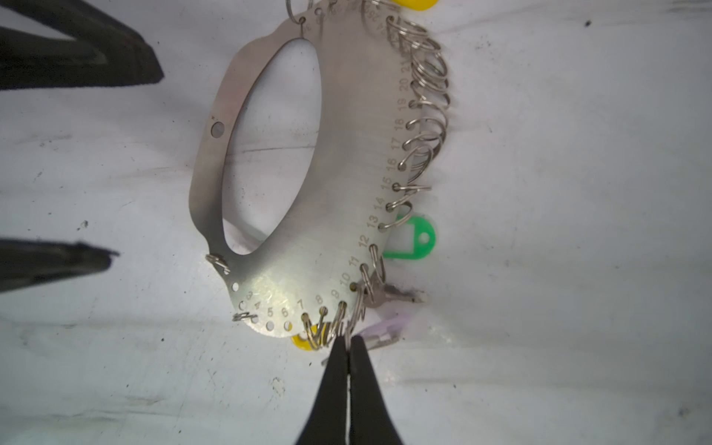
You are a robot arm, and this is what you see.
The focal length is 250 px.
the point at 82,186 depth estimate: 163 mm
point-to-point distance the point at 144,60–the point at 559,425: 234 mm
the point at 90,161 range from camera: 161 mm
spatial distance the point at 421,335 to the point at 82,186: 230 mm
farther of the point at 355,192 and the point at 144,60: the point at 355,192
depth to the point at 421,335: 137 mm
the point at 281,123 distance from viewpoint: 144 mm
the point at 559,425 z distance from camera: 129 mm
